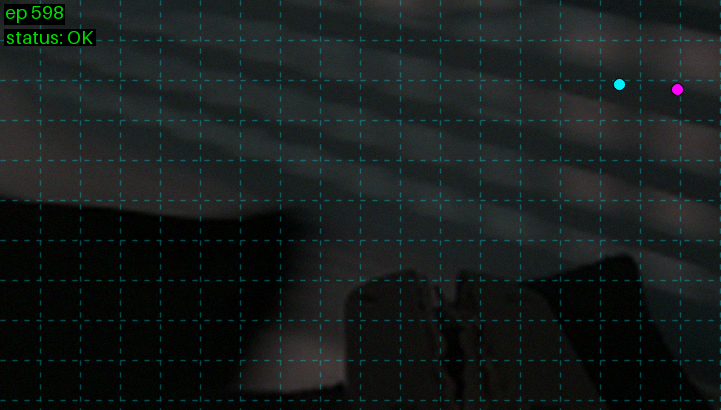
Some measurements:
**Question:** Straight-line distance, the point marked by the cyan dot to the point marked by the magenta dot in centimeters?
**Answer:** 0.8 cm

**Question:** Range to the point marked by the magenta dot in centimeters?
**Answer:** 12.0 cm

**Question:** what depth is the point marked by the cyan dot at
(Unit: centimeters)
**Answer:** 12.5 cm

